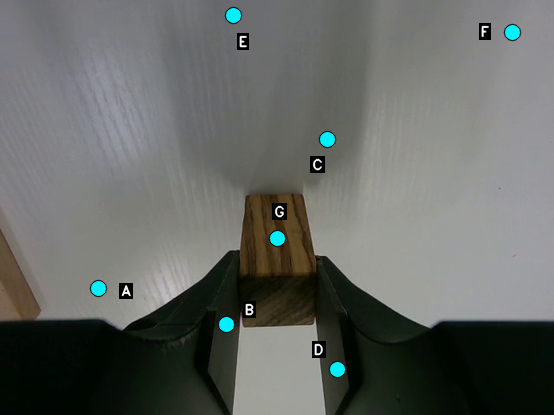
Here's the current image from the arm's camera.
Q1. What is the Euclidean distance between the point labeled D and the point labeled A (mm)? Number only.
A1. 185

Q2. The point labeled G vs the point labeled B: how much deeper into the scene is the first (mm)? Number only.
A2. 57

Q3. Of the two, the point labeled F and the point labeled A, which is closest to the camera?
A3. point labeled F

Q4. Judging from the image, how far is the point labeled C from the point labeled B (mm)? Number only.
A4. 102

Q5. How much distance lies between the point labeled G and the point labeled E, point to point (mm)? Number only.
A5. 89

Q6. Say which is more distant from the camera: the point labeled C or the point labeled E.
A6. point labeled C

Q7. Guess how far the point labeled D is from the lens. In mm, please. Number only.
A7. 72

